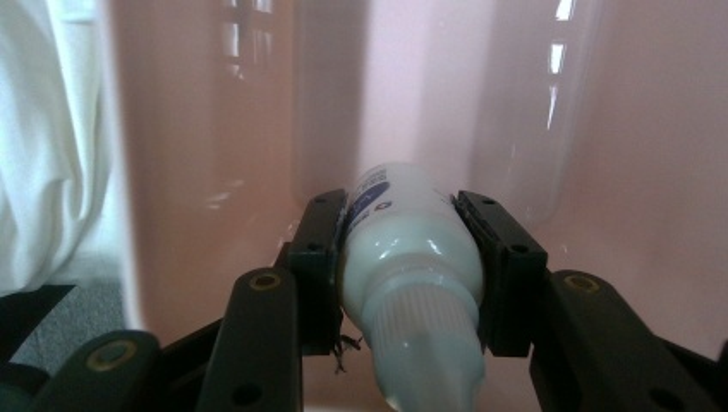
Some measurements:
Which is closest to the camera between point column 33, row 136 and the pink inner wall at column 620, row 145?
pink inner wall at column 620, row 145
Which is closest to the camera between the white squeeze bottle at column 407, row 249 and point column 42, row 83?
white squeeze bottle at column 407, row 249
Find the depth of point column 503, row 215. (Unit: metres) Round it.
0.09
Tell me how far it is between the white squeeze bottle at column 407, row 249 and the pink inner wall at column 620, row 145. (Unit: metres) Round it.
0.15
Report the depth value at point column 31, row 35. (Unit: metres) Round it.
0.19
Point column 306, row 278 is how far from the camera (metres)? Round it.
0.08
